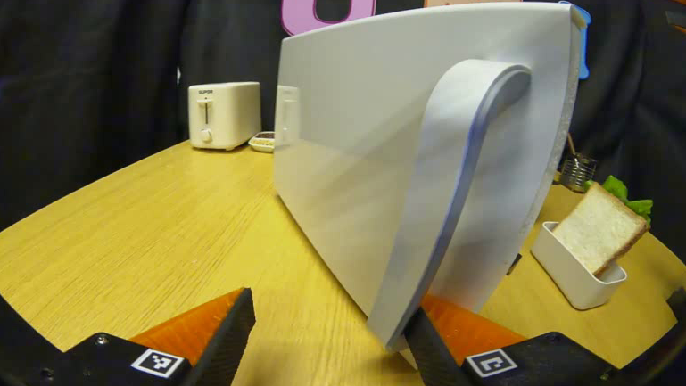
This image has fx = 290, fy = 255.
| true distance the door handle near <447, 195> to the spot at pixel <316, 177> (millimeters) | 153 |
| depth reading for the door handle near <447, 195> (millimeters) | 84 |
| the spot at pixel <152, 48> or the spot at pixel <532, 312> farther away | spot at pixel <152, 48> |
| lens-to-spot at pixel <309, 73> distance (millimeters) | 220 |
| the spot at pixel <333, 371> distance from viewpoint (millimeters) | 145 |
| the spot at pixel <532, 312> to the spot at pixel <333, 371> dist (millimeters) | 178 |
| the spot at pixel <131, 130> to the spot at pixel <309, 73> straight line (millimeters) | 581 |
| closer to viewer the spot at pixel <316, 177> vs the spot at pixel <421, 264> | spot at pixel <421, 264> |
